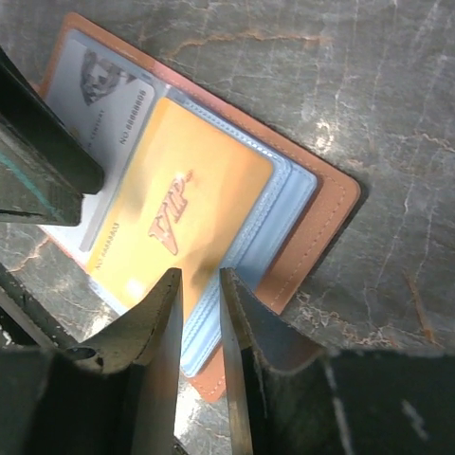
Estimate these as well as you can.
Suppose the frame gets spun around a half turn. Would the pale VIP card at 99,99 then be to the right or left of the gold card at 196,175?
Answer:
right
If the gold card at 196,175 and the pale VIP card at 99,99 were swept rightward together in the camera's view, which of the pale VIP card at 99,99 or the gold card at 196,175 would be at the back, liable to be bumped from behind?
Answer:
the pale VIP card
